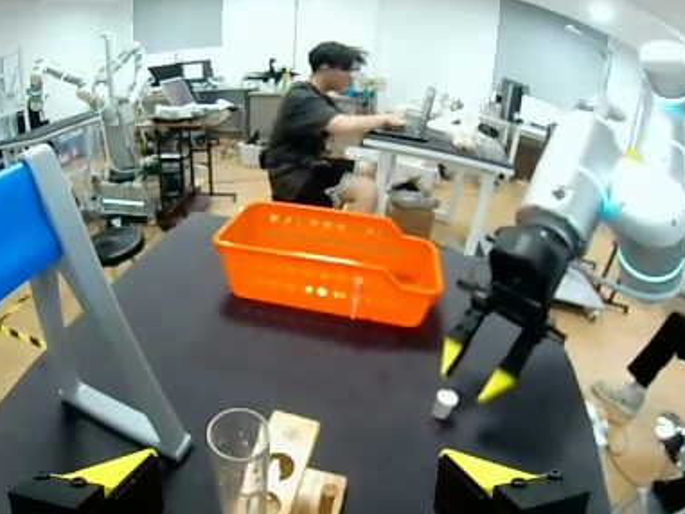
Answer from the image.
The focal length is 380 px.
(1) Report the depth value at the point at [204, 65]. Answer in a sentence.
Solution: I'd estimate 474 cm.
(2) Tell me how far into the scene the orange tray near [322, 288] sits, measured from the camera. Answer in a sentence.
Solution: I'd estimate 48 cm.
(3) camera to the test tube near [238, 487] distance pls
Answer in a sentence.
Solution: The depth is 11 cm.
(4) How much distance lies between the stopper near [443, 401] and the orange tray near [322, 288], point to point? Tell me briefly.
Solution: Close to 20 cm.
